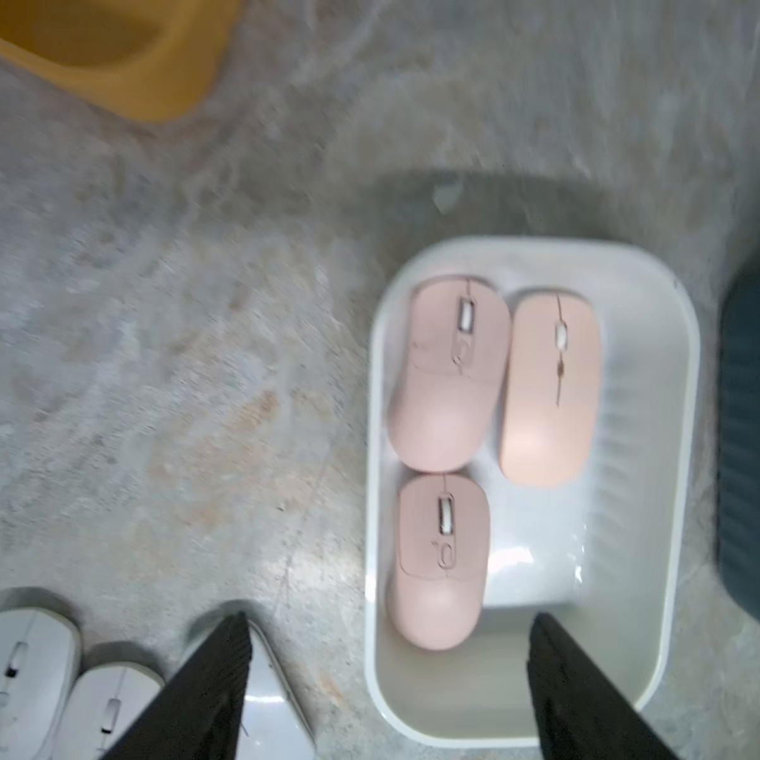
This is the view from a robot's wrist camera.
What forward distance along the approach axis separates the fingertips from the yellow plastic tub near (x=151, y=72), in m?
0.162
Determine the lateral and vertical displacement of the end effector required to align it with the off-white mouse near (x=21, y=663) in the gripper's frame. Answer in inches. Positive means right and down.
-8.4, 6.2
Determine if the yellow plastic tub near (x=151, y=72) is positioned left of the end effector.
Yes.
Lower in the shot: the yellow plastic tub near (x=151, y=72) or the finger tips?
The finger tips.
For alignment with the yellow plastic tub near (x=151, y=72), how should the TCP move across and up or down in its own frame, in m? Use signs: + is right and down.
-0.103, -0.119
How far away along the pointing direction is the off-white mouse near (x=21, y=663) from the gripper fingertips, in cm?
9.1
